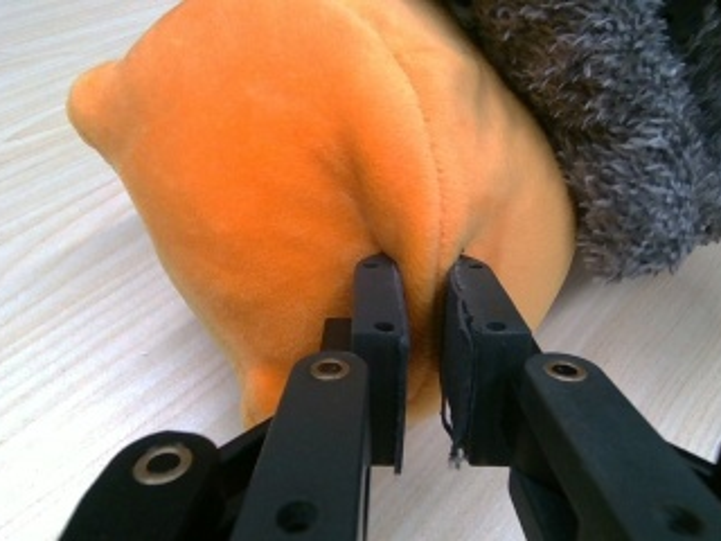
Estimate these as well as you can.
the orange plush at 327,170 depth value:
10cm
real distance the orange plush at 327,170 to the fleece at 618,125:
8cm
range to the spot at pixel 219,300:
11cm
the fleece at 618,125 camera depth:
12cm
